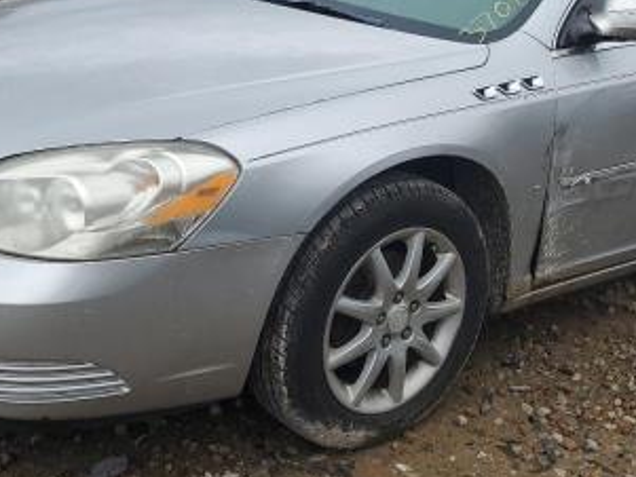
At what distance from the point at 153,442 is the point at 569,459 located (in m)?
1.10

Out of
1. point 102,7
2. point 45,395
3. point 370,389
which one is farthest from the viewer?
point 102,7

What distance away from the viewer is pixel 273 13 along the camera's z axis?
3.50 meters

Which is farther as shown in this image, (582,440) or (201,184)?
(582,440)

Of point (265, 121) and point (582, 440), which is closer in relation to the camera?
point (265, 121)

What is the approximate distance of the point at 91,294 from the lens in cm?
252

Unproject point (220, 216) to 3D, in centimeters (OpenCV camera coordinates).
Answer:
(-22, -5, 262)

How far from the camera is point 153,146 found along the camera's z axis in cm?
263

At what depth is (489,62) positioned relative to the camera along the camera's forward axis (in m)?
3.16

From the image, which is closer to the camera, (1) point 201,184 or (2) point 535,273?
(1) point 201,184

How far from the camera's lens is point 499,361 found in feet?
12.0

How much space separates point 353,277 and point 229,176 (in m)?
0.49

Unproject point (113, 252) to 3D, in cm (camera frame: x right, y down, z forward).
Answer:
(-44, 3, 255)

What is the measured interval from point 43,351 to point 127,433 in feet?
2.14

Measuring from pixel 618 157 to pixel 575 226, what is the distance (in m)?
0.25

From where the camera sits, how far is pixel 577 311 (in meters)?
4.05

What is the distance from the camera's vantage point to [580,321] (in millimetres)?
3977

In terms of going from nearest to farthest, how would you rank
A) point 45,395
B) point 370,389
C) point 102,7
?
point 45,395
point 370,389
point 102,7

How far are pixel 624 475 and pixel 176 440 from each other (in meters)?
1.18

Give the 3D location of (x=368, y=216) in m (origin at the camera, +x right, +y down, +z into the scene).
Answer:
(0.12, -0.05, 2.84)

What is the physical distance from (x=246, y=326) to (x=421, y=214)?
0.55 metres

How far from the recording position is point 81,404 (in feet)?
8.62

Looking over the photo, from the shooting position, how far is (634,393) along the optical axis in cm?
351
